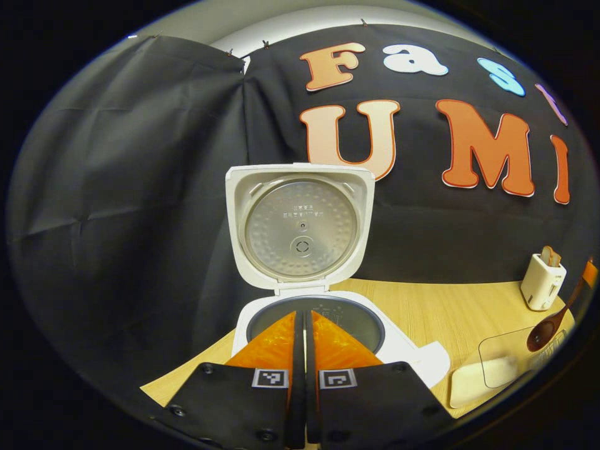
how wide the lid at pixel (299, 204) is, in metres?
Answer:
My estimate is 0.237 m.
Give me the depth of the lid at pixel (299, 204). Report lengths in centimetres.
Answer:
The depth is 31.7 cm.
